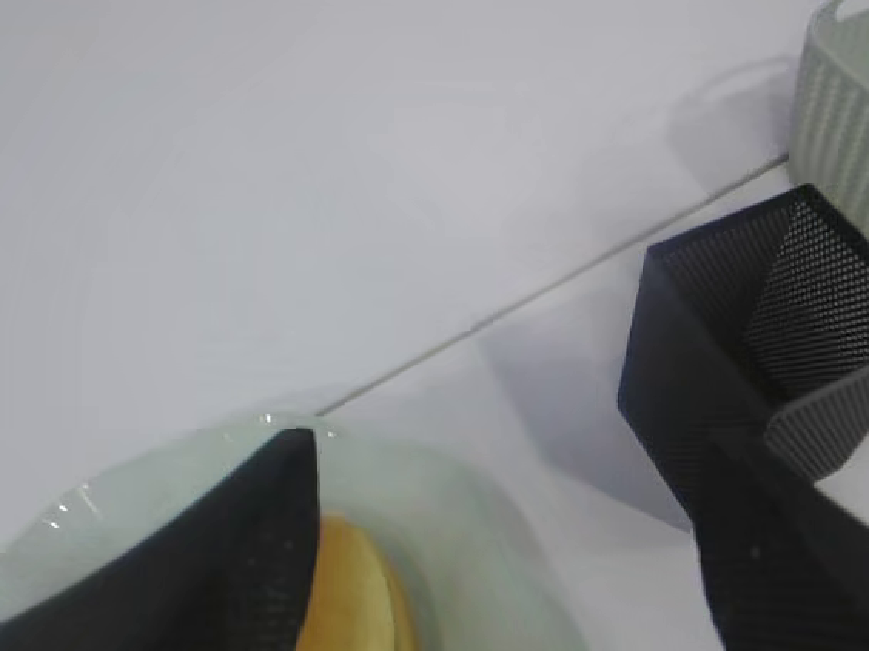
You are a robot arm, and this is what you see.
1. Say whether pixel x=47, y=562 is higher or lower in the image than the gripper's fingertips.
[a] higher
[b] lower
b
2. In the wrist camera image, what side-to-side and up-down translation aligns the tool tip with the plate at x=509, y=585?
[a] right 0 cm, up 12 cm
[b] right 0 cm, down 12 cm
b
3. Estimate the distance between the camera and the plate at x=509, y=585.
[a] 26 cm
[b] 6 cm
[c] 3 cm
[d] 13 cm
a
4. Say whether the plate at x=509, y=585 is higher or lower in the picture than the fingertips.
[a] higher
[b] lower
b
